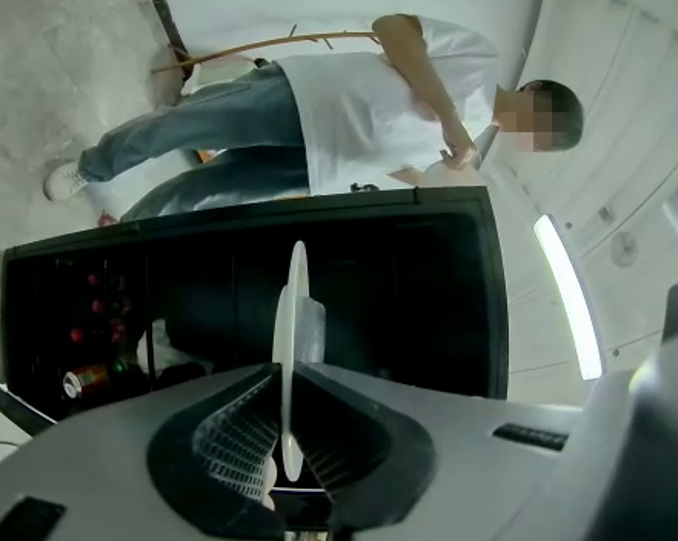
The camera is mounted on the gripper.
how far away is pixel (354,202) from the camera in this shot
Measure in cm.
27.4cm

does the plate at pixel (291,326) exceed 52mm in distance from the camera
Yes

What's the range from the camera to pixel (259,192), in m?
0.534m

